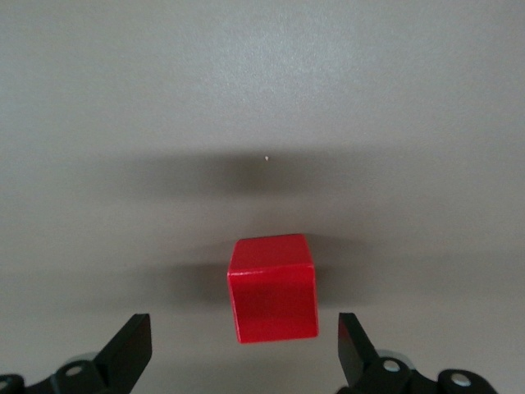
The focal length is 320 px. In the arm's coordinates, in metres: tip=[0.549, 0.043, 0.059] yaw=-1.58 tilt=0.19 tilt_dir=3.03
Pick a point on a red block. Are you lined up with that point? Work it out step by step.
Red block: at (271, 271)
Where the gripper would land: (248, 296)
Error right in the image ≈ 0.014 m
Error up in the image ≈ 0.016 m
Image right, in the arm's axes = (cos(yaw), sin(yaw)) = (cos(-1.58), sin(-1.58)) = (-0.009, -1.000)
Image up, in the arm's axes = (-sin(yaw), cos(yaw)) = (1.000, -0.009)
Move = error right × image right + error up × image up = 0.014 × (-0.009, -1.000) + 0.016 × (1.000, -0.009) = (0.016, -0.014) m
Target = tip + move = (0.549, 0.043) + (0.016, -0.014) = (0.565, 0.029) m
Length of the move = √(0.016² + (-0.014)²) = 0.021 m
Lined up (within 0.02 m)? 0.021 ≥ 0.02, so no
